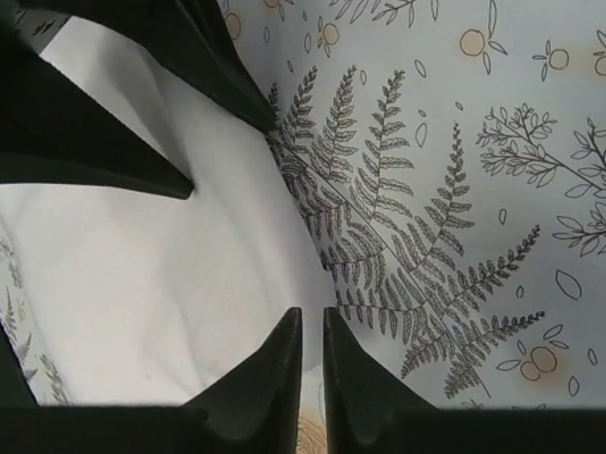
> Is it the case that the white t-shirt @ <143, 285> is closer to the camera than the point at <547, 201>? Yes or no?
No.
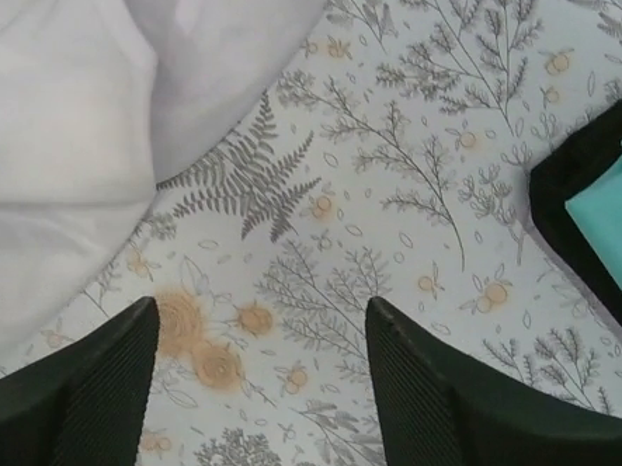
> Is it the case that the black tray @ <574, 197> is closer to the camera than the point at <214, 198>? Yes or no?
Yes.
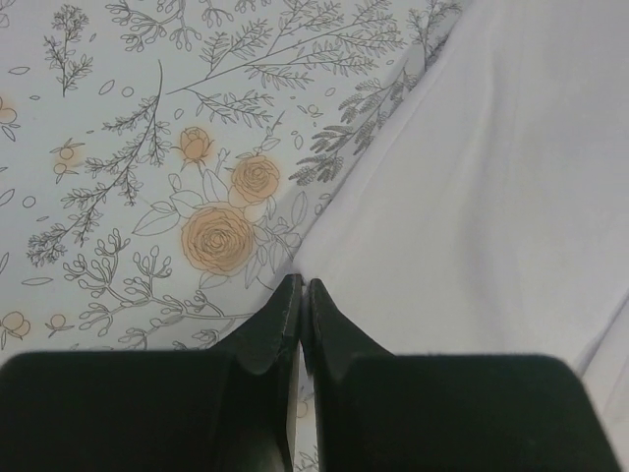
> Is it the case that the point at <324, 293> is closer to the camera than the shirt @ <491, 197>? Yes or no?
Yes.
